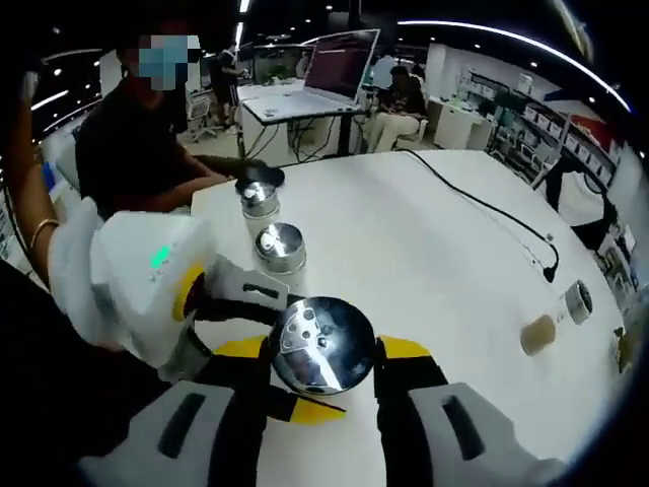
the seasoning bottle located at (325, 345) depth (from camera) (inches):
3.7
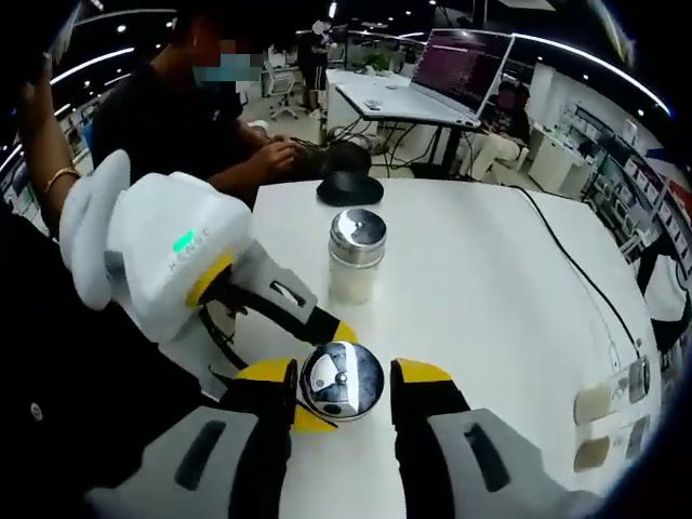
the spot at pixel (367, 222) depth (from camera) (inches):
7.0
